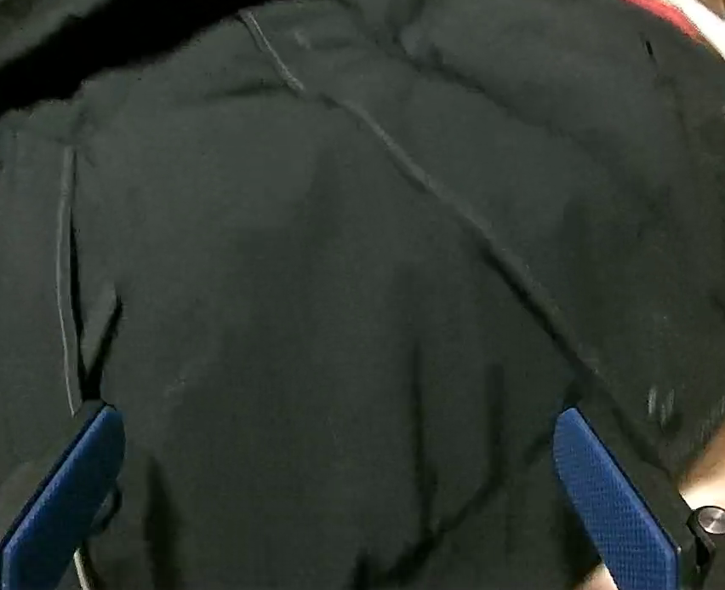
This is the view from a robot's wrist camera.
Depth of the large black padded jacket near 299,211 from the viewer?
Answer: 152 millimetres
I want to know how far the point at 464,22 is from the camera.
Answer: 225 millimetres
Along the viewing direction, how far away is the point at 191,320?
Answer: 127 millimetres
